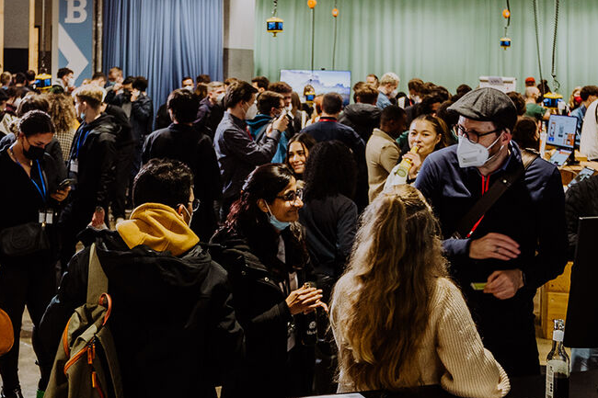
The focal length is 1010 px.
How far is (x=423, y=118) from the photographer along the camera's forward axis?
5.74 m

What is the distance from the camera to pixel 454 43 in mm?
16822

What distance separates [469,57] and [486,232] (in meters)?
13.9

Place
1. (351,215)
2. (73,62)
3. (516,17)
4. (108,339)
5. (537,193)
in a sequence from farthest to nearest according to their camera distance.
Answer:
(516,17) > (73,62) > (351,215) > (537,193) > (108,339)

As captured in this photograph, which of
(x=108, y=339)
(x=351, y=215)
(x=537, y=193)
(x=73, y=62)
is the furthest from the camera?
(x=73, y=62)

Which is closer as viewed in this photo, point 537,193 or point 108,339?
point 108,339

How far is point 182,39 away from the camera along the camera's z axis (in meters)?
12.7

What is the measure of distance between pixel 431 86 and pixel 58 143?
3704 mm

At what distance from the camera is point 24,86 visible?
962 centimetres

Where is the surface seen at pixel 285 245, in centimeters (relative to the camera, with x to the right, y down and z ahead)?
(-5, 16, 335)

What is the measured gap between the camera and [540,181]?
3.26 meters

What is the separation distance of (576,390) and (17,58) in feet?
49.2

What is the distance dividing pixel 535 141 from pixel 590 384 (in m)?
3.71

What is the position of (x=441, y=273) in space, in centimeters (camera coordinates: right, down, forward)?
(34, 18, 247)

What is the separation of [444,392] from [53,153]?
393cm

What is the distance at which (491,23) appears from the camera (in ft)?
54.7

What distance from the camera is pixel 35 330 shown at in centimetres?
254

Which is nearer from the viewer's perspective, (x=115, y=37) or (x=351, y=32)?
(x=115, y=37)

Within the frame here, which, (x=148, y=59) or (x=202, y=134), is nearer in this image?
(x=202, y=134)

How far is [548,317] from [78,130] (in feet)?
10.1

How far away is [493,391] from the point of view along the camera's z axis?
248cm

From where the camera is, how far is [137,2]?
1245 cm

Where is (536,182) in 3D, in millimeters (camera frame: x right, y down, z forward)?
(758, -53, 3269)
